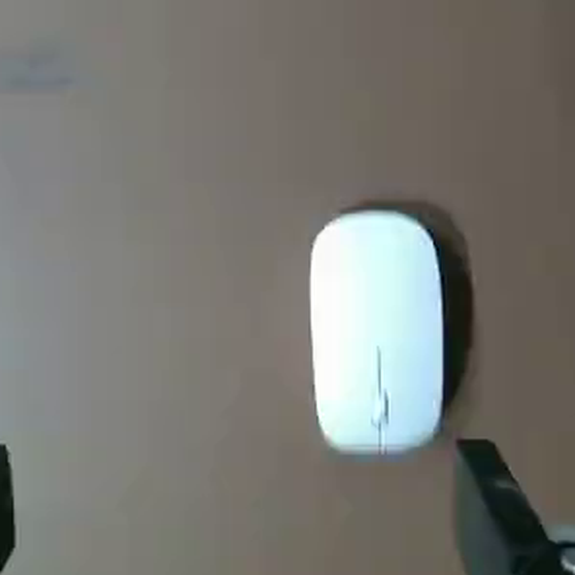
Operator: What's the overall length of the mouse @ [379, 331], in centimetres?
Robot: 11.3 centimetres, roughly.
Operator: What would you say the width of the mouse @ [379, 331] is, in centimetres?
Robot: roughly 5.8 centimetres
